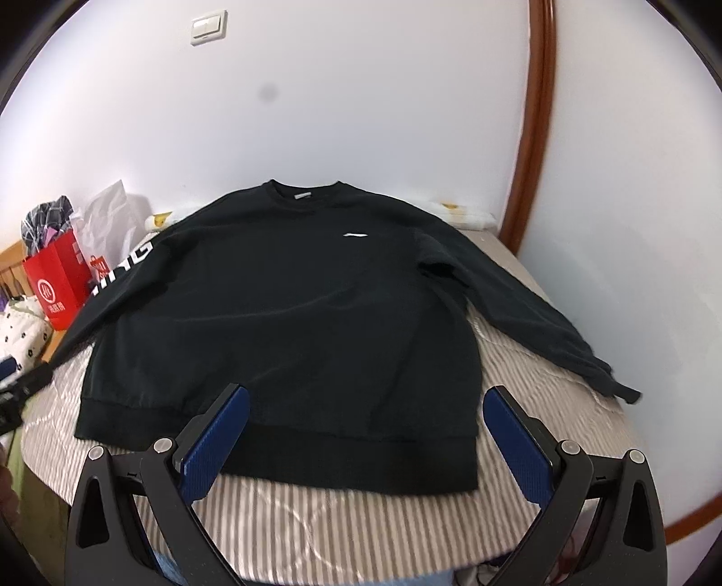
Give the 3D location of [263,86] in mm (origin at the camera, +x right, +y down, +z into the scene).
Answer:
(-232, -487, 452)

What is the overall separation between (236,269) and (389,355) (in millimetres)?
295

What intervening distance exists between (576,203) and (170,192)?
3.223ft

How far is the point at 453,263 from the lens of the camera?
1.312ft

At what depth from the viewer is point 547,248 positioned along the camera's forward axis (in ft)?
1.93

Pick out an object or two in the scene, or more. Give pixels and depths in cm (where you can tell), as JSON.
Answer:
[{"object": "black sweatshirt", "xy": [289, 315], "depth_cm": 34.1}, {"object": "small white logo", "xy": [356, 235], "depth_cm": 54.6}, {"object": "white wall", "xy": [361, 112], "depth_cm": 52.4}, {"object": "light switch", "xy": [208, 26]}, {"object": "striped quilt", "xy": [352, 518], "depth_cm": 17.9}]

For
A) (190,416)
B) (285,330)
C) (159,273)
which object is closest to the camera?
(190,416)

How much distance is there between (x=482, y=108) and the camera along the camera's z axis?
0.53 meters

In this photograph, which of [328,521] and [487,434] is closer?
[328,521]

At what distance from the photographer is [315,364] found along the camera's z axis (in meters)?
0.29

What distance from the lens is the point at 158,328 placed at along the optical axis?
0.31 metres

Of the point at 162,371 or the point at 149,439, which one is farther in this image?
the point at 162,371

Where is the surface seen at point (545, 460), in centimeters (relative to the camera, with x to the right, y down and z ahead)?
(5.1, 4.5, 6.1)

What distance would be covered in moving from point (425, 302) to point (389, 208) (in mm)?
305

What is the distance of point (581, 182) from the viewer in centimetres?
44.3

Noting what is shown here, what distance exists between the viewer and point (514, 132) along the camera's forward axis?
22.23 inches

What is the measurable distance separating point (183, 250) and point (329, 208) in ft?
1.05

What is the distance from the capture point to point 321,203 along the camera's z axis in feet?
1.93
